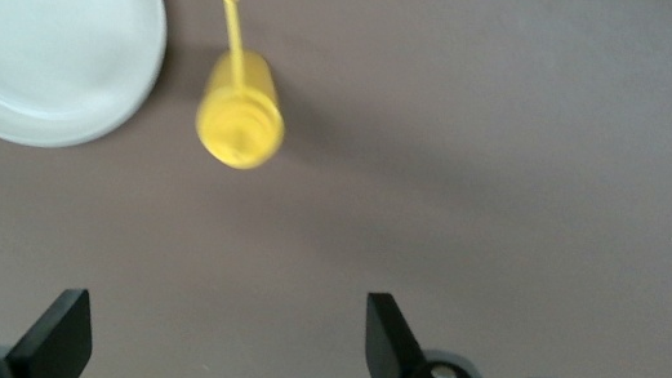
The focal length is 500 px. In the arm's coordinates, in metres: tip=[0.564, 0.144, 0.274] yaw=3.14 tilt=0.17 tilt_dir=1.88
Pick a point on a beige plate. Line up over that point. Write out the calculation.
Beige plate: pixel (29, 7)
Spot straight below the gripper: (233, 170)
Gap right in the picture ≈ -0.157 m
Gap up in the picture ≈ 0.088 m
Picture right, in the arm's axes = (cos(yaw), sin(yaw)) = (cos(3.14), sin(3.14)) = (-1.000, 0.002)
Picture up, in the arm's axes = (-sin(yaw), cos(yaw)) = (-0.002, -1.000)
Move = gap right · picture right + gap up · picture up = -0.157 · (-1.000, 0.002) + 0.088 · (-0.002, -1.000) = (0.157, -0.088) m
New position = tip + move = (0.564, 0.144) + (0.157, -0.088) = (0.721, 0.056) m
Length of the move = √(0.157² + (-0.088)²) = 0.180 m
Lined up before the move (within 0.02 m)? 0.180 ≥ 0.02, so no
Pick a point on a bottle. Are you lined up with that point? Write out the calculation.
Bottle: pixel (240, 103)
Spot straight below the gripper: (233, 170)
Gap right in the picture ≈ 0.005 m
Gap up in the picture ≈ 0.038 m
Picture right, in the arm's axes = (cos(yaw), sin(yaw)) = (cos(3.14), sin(3.14)) = (-1.000, 0.002)
Picture up, in the arm's axes = (-sin(yaw), cos(yaw)) = (-0.002, -1.000)
Move = gap right · picture right + gap up · picture up = 0.005 · (-1.000, 0.002) + 0.038 · (-0.002, -1.000) = (-0.005, -0.038) m
New position = tip + move = (0.564, 0.144) + (-0.005, -0.038) = (0.559, 0.106) m
Length of the move = √((-0.005)² + (-0.038)²) = 0.038 m
Lined up (within 0.02 m)? 0.038 ≥ 0.02, so no
